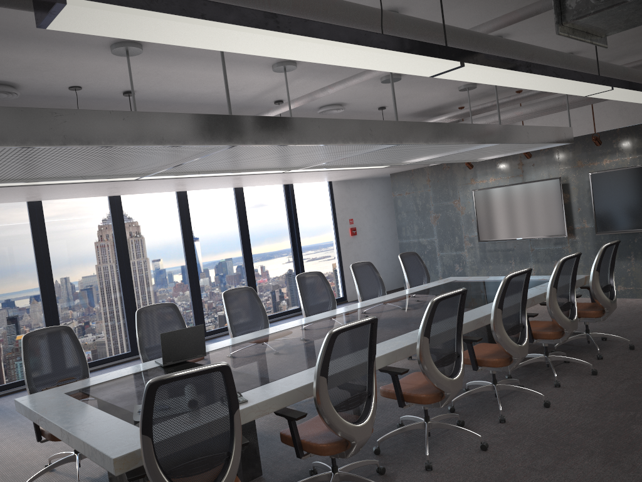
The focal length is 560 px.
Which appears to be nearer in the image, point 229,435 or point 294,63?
point 229,435

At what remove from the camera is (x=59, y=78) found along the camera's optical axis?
16.6 feet

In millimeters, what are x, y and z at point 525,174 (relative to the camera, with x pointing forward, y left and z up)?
(9334, -3436, 1110)

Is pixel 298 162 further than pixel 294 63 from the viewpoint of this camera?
No

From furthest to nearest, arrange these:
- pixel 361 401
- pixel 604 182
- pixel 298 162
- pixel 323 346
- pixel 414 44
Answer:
1. pixel 604 182
2. pixel 298 162
3. pixel 361 401
4. pixel 323 346
5. pixel 414 44

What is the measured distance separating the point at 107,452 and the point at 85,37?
3037 millimetres

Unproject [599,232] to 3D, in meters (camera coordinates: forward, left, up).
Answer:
(8.44, -4.22, 0.13)

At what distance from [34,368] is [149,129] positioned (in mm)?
2484

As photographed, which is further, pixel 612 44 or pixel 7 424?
pixel 612 44

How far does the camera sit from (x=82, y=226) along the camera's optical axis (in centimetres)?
828

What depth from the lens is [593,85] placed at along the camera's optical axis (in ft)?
13.1

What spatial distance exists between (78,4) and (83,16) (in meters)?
0.07

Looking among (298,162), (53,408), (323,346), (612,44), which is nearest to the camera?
(323,346)

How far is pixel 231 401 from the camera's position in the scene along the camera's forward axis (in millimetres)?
2699

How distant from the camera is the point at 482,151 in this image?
21.4 ft

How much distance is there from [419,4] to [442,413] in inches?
132

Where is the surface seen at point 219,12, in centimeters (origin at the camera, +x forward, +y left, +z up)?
(192, 35, 79)

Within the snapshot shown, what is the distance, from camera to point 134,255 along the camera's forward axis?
28.8 feet

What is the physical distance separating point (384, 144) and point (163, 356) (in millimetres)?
2457

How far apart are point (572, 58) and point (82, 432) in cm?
471

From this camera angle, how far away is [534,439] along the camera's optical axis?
13.1 feet

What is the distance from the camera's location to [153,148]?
11.0ft

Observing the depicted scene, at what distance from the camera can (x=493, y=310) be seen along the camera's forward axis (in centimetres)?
441
